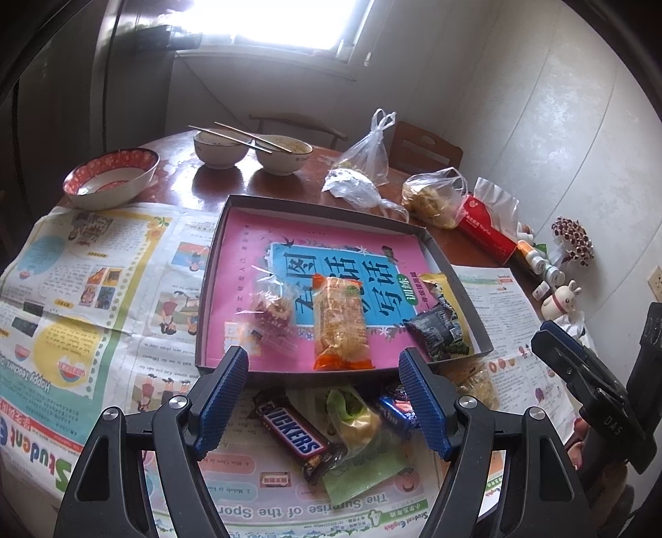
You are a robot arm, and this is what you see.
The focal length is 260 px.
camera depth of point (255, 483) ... 136 mm
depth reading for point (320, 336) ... 214 mm
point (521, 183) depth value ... 787 mm
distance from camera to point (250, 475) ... 140 mm
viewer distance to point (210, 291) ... 217 mm
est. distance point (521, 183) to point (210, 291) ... 1179 mm
